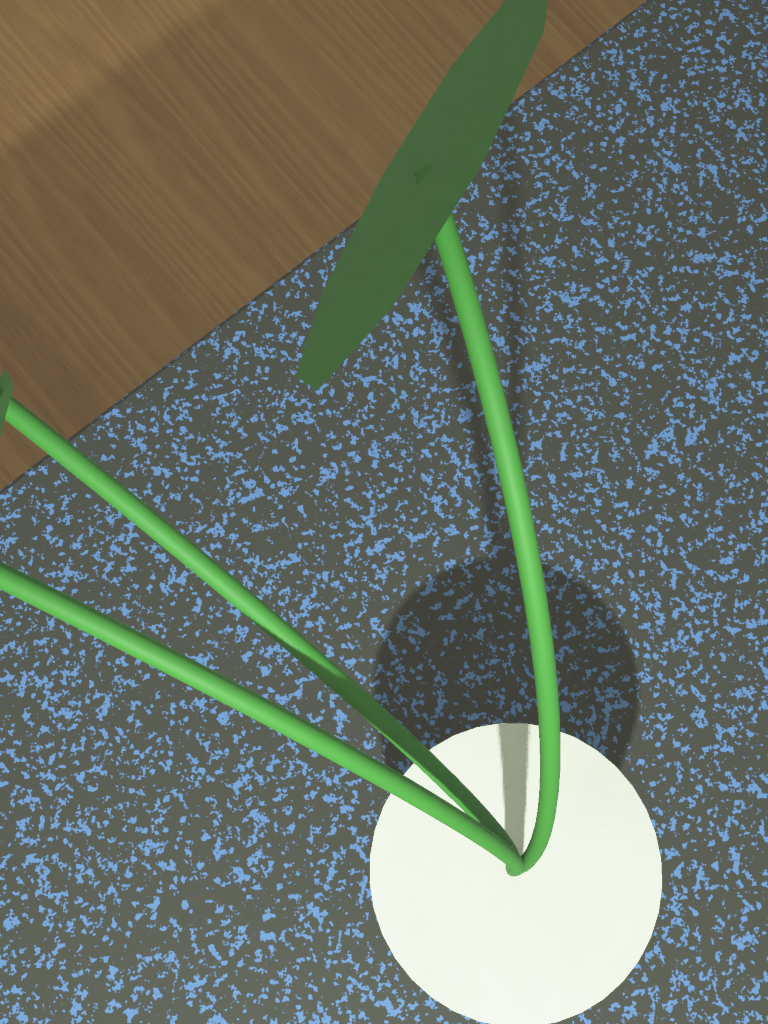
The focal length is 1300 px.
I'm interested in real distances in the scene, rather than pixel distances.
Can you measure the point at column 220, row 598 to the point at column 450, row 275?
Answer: ~26.8 centimetres
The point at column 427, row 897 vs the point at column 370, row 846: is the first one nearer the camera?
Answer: Yes
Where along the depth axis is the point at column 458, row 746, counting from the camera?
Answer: ~37.2 centimetres
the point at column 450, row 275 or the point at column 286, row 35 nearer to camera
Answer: The point at column 450, row 275
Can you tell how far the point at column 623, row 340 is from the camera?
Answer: ~48.3 centimetres
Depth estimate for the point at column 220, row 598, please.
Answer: ~45.6 centimetres
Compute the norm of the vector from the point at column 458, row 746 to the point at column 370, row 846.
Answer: ~8.3 centimetres
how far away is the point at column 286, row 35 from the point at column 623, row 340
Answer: ~83.0 centimetres
